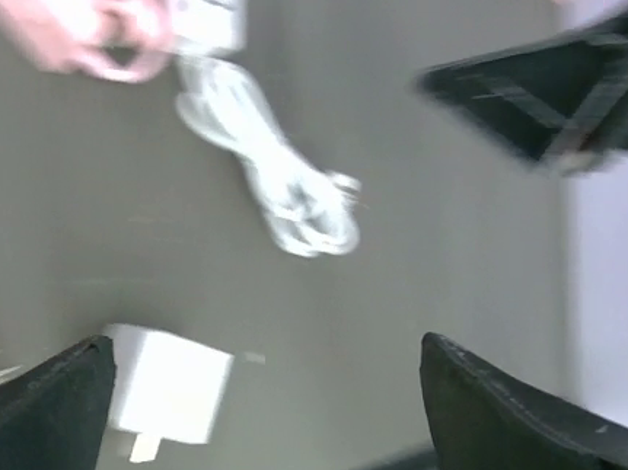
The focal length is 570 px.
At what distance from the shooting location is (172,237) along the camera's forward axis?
402mm

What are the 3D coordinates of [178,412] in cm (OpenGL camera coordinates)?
(-8.1, -10.7, -33.0)

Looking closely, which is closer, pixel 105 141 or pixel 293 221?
pixel 105 141

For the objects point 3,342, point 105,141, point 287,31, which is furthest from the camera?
point 287,31

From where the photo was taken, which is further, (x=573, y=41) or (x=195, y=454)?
(x=195, y=454)

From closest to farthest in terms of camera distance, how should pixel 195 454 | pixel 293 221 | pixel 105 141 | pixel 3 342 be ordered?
1. pixel 3 342
2. pixel 105 141
3. pixel 195 454
4. pixel 293 221

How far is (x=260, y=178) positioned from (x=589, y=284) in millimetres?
621

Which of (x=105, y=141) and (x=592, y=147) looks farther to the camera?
(x=105, y=141)

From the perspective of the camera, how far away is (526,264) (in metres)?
0.741

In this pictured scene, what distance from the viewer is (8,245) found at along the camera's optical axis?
1.068 ft

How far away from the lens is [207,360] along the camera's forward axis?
1.137 ft

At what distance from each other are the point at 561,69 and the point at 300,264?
26.0 centimetres

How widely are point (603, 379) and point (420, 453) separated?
1.336 feet

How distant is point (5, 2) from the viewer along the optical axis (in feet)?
1.056

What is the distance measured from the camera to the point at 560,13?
0.824 meters

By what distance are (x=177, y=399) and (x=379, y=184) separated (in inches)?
12.05

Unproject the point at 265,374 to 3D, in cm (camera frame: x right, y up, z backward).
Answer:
(-3.9, -11.3, -45.1)

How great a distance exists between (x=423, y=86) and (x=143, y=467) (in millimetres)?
303

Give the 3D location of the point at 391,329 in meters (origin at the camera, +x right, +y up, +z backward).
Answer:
(0.074, -0.093, -0.559)

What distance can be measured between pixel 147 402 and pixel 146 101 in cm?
20.6

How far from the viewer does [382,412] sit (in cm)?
54.5

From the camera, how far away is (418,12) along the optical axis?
614 millimetres

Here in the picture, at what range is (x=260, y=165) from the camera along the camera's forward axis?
43.5 cm
